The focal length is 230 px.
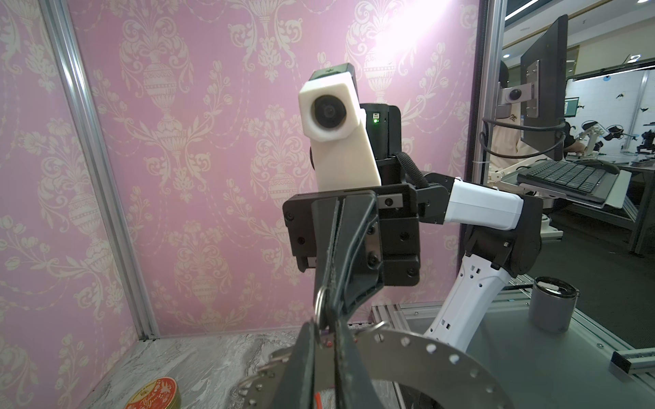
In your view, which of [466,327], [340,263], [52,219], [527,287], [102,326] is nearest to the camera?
[340,263]

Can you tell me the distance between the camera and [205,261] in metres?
0.701

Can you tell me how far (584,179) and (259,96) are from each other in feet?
2.628

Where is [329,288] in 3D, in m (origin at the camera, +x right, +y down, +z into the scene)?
(0.002, 0.038, 0.106)

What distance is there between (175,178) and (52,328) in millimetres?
391

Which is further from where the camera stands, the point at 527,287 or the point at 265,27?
the point at 527,287

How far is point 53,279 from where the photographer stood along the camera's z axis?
1.665 feet

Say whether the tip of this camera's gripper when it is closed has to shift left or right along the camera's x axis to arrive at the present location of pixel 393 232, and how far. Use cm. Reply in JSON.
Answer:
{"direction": "right", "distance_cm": 5.2}

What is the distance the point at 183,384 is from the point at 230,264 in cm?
28.2

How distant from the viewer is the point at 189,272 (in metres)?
0.708

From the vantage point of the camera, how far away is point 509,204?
1.158 ft

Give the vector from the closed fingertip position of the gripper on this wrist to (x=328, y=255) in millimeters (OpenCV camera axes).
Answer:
(3, -24, 26)

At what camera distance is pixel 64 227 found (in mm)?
533

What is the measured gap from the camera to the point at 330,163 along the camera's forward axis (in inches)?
6.89

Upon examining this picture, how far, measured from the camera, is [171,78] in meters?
0.577

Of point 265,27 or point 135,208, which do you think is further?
point 135,208

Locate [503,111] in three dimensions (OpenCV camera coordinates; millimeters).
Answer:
(449, -210, 576)

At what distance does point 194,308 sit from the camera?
29.13 inches

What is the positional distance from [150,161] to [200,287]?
1.242ft

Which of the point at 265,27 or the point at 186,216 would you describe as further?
the point at 186,216

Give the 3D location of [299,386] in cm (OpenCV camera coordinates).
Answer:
(-0.7, 4.7, 6.2)

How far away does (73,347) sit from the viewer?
539 mm

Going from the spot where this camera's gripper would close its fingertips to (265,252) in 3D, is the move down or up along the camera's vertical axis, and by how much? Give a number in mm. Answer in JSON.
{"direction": "down", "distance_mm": 97}

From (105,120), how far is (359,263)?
777 millimetres

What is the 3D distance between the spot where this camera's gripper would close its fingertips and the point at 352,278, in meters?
0.063

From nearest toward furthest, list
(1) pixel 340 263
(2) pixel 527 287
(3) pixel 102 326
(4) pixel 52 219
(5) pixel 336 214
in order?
(1) pixel 340 263
(5) pixel 336 214
(4) pixel 52 219
(3) pixel 102 326
(2) pixel 527 287

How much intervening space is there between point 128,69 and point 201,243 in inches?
17.99
